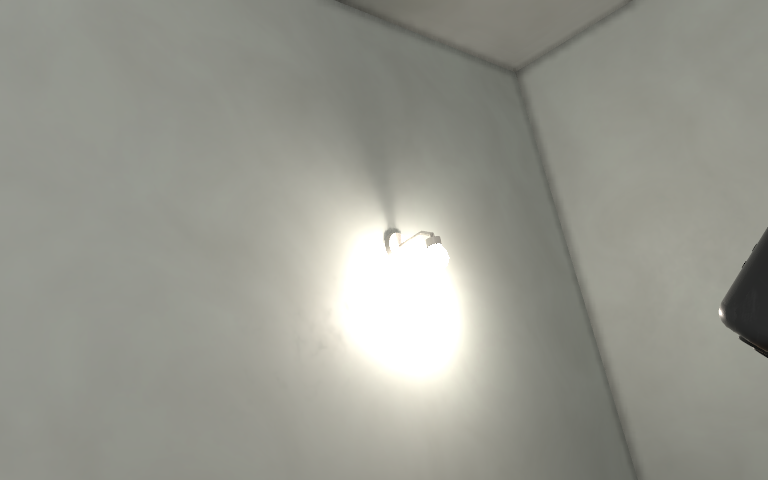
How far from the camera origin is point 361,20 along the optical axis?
203.8cm

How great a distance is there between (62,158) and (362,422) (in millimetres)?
845

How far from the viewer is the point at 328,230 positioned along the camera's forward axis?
1.627 m

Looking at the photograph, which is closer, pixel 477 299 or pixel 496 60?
pixel 477 299

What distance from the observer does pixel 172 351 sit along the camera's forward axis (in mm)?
1232

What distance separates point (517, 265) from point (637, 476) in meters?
0.865

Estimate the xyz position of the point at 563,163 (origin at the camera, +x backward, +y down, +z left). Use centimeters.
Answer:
(-251.3, -29.7, -69.7)

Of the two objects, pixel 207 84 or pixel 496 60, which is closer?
pixel 207 84

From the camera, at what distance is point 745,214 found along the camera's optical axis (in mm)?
2059

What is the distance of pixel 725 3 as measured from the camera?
212.3cm

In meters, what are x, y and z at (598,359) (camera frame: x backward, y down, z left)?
(-2.360, 0.436, -0.782)

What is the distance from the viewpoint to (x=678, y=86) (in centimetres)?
221.9

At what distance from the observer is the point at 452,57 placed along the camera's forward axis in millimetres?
2361

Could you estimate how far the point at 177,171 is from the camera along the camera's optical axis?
4.512ft

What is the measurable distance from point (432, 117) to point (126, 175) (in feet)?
3.657

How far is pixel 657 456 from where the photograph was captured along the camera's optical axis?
2224 millimetres

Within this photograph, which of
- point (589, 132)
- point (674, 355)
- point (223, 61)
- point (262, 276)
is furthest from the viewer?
point (589, 132)

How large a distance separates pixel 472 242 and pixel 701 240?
780 millimetres

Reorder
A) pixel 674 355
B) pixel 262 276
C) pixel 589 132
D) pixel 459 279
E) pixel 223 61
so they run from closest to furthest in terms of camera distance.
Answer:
pixel 262 276 < pixel 223 61 < pixel 459 279 < pixel 674 355 < pixel 589 132

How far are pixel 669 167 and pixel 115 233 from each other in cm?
181.3

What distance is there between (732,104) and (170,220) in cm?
179.2

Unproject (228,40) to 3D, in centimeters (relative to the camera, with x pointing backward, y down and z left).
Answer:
(-160.8, -49.6, 38.6)

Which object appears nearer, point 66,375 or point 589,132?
point 66,375
